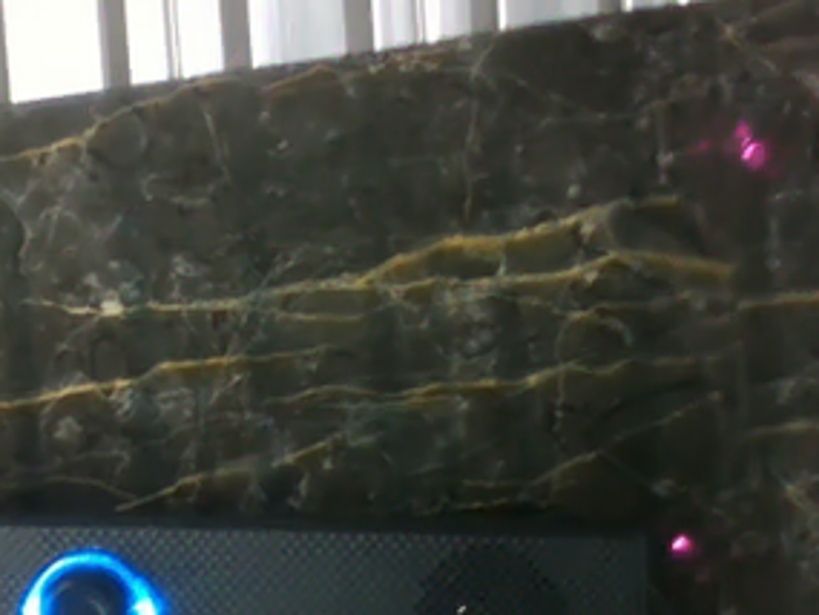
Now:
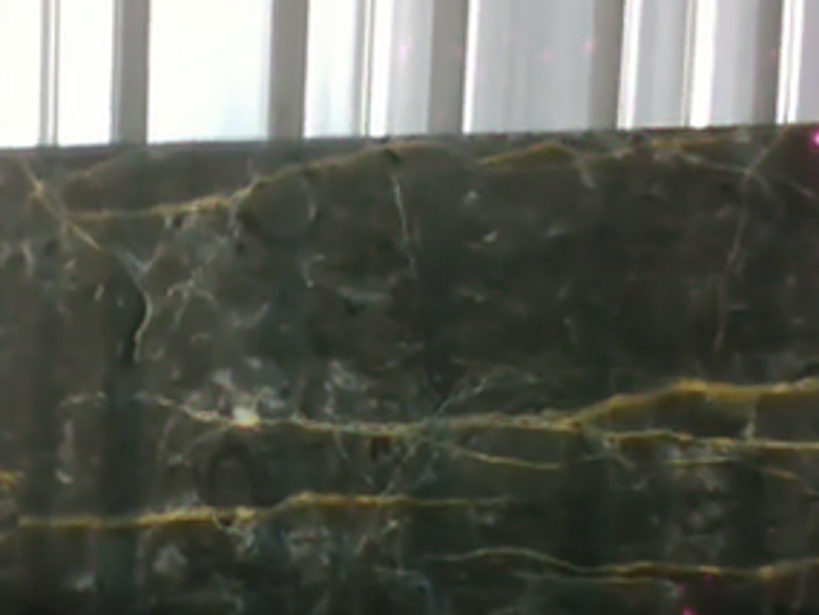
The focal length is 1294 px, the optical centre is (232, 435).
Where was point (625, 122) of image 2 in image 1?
[376, 46]
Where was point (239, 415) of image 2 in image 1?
[107, 307]
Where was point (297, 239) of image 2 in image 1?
[135, 164]
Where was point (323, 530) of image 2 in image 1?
[183, 389]
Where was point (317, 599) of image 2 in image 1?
[185, 445]
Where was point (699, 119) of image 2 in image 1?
[433, 36]
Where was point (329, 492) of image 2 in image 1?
[184, 359]
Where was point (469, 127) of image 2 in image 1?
[257, 63]
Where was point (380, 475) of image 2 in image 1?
[222, 341]
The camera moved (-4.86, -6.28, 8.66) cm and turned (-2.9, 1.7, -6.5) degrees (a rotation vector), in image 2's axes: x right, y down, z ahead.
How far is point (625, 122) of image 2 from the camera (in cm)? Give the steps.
Match in image 1: (376, 46)
Lens distortion: small
Without the rotation = (376, 46) rotated by (2.9, -1.7, 6.5) degrees = (387, -8)
Disparity in x = 387 - 625 = -238 px
Pixels from centre = 387 - 232 = 155 px
Depth = (focal length * move right - pixels from centre * move ahead) / disparity = (1294 * (-4.86) - 155 * 8.66) / (-238) = (-6288.84 - 1342.3) / (-238) = -7631.14 / (-238) = 32.1 cm
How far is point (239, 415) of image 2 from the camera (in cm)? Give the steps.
Match in image 1: (107, 307)
Lens distortion: small
Without the rotation = (107, 307) rotated by (2.9, -1.7, 6.5) degrees = (86, 224)
Disparity in y = 224 - 415 = -191 px
Pixels from centre = 224 - 435 = -211 px
Depth = (focal length * move down - pixels from centre * move ahead) / disparity = (1294 * (-6.28) - (-211) * 8.66) / (-191) = (-8126.32 - (-1827.26)) / (-191) = -6299.06 / (-191) = 33.0 cm
